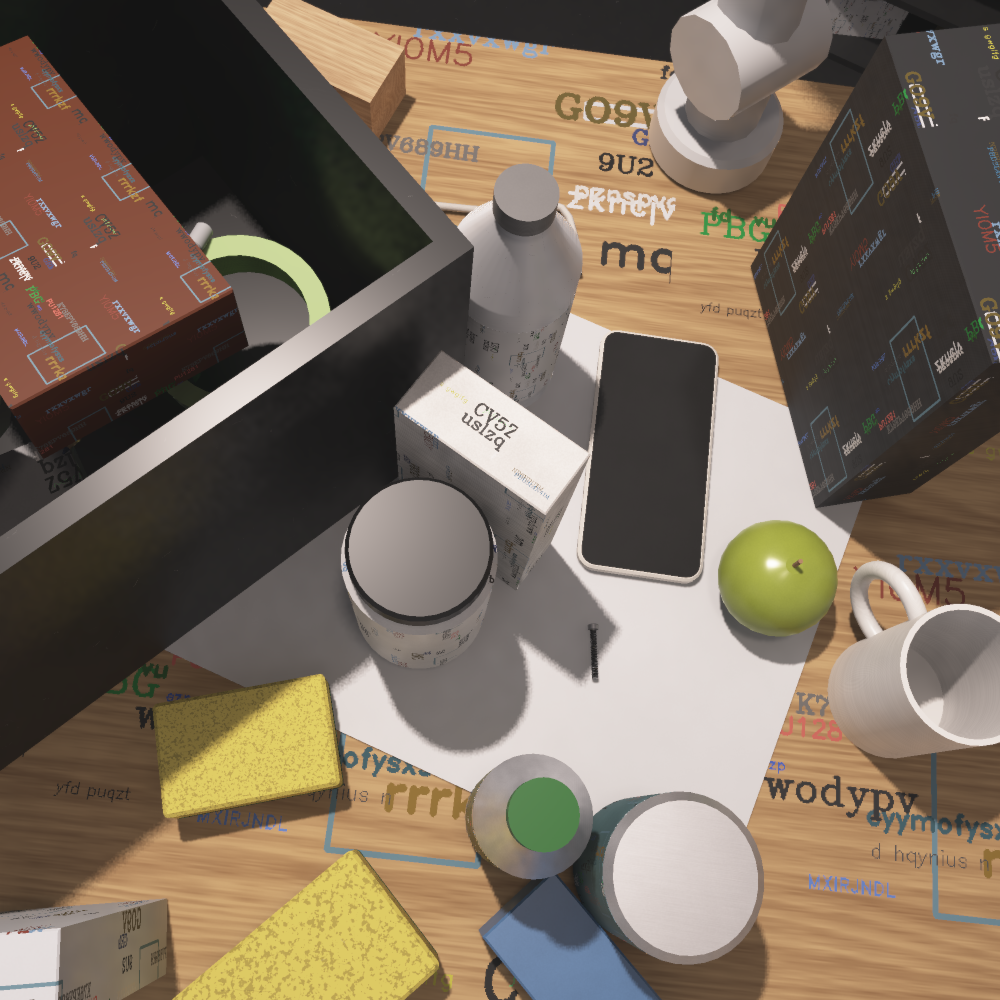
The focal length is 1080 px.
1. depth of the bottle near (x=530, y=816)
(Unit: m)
0.448m
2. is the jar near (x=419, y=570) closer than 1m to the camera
yes
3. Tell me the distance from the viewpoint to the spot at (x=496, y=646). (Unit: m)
0.620m
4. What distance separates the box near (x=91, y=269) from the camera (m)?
0.435m
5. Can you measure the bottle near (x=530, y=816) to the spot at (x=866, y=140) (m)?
0.358m
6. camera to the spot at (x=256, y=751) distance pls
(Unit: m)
0.564m
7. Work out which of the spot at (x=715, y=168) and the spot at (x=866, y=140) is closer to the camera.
the spot at (x=866, y=140)
